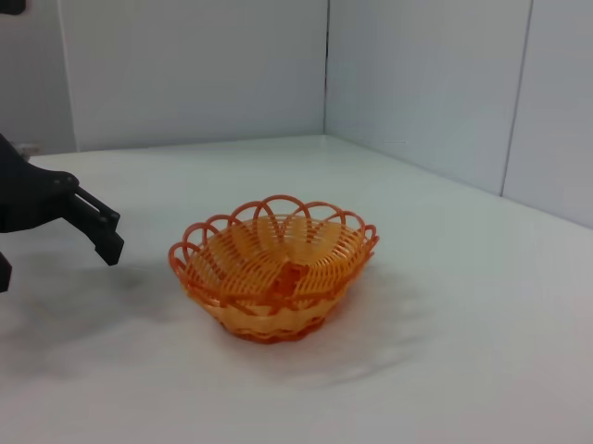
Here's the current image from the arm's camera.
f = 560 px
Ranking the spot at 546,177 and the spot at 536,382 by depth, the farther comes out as the spot at 546,177.
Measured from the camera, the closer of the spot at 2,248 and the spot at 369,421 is the spot at 369,421.
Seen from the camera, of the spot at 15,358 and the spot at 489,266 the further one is the spot at 489,266.
